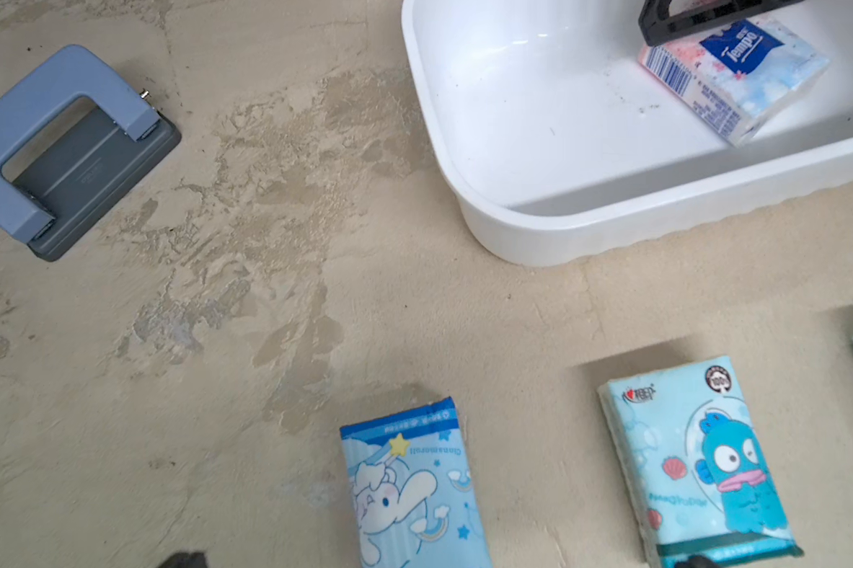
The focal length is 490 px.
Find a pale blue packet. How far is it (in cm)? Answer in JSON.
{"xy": [423, 546], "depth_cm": 18.6}
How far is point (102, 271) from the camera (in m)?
0.274
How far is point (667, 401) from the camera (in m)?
0.197
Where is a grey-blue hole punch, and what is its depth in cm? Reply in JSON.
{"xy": [43, 206], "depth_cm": 27.6}
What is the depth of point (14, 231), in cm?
25.9
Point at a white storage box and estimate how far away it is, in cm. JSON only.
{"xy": [582, 164], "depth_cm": 26.2}
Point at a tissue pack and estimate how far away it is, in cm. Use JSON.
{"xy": [706, 504], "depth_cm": 18.2}
